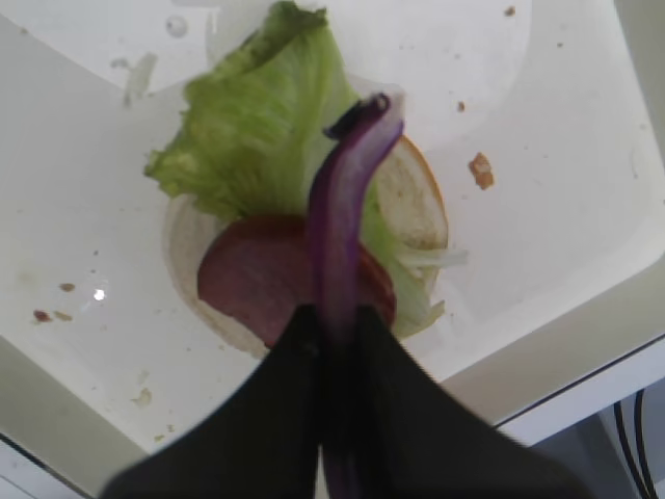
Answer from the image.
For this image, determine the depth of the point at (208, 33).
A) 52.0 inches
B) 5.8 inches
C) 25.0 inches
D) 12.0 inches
B)
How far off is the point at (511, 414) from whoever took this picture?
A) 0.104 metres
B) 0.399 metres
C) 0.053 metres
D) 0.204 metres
D)
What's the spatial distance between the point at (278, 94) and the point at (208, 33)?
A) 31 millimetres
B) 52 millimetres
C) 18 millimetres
A)
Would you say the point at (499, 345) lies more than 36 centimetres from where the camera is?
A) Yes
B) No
B)
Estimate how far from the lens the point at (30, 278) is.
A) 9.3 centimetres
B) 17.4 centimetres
B)
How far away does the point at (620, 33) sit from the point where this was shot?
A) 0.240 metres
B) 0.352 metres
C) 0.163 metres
C)
